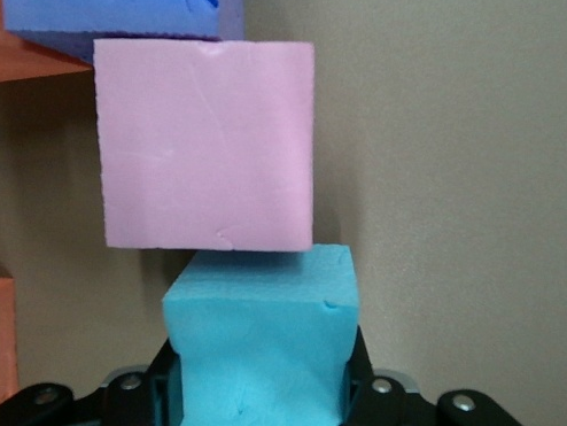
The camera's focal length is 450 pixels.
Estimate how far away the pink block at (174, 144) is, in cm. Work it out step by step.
Physical span: about 5.8 cm
Edges: (100, 143), (311, 146)
Span in the image = sqrt((311 - 100)^2 + (146 - 143)^2) = 211 px
Depth = focal length * physical span / span in the image = 450 * 5.8 / 211 = 12.4 cm
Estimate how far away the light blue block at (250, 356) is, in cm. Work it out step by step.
Physical span: about 4.9 cm
Edges: (180, 361), (351, 351)
Span in the image = sqrt((351 - 180)^2 + (361 - 351)^2) = 171 px
Depth = focal length * physical span / span in the image = 450 * 4.9 / 171 = 12.9 cm
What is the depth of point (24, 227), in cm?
18.8
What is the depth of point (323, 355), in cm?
12.4
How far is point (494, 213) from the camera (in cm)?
18.4
